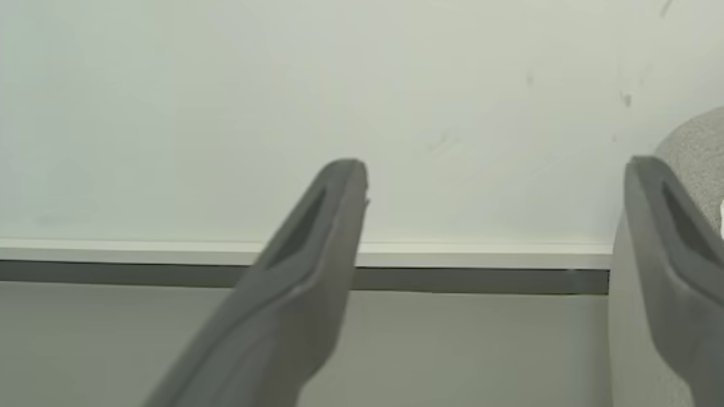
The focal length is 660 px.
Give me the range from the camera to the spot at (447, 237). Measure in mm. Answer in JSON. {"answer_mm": 703}
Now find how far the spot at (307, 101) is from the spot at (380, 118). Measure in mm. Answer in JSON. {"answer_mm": 73}
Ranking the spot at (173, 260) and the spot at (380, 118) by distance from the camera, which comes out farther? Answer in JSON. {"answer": "spot at (173, 260)"}
